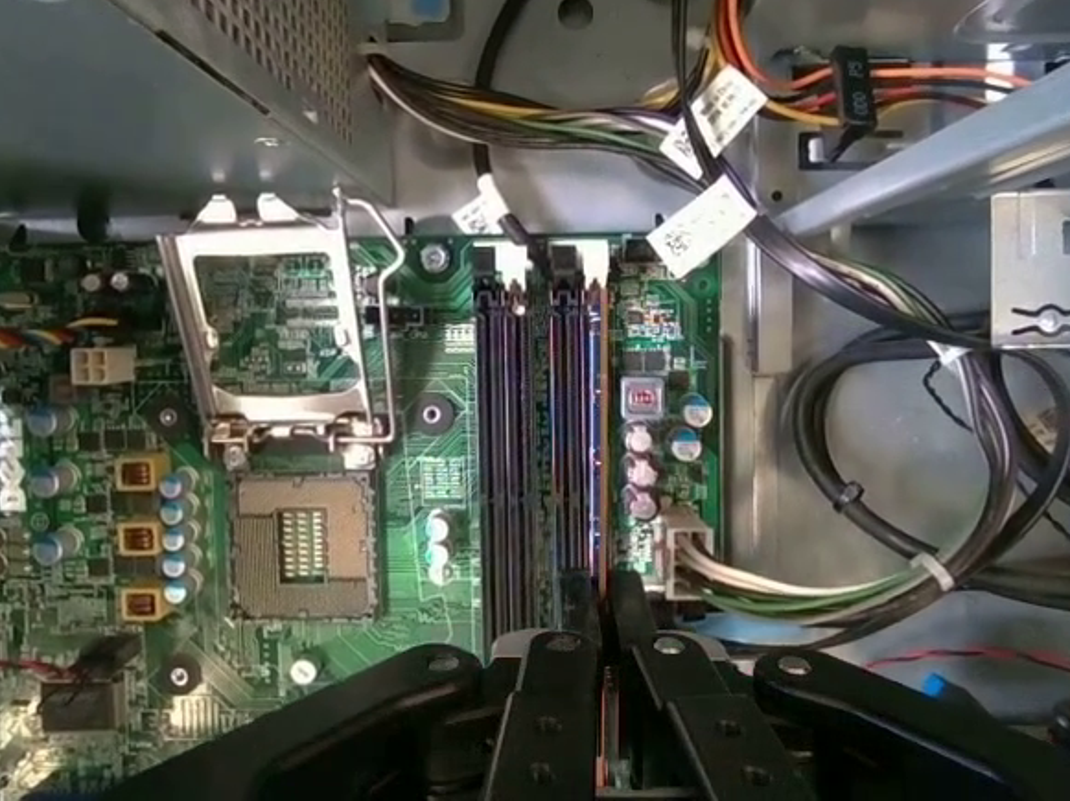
> If I flick the CPU socket sideways toward whichever left-or-right border of the image is farthest, does it go right or left?
right
> Cropping away the half of the image without the CPU socket, which half would be kept, right or left?
left
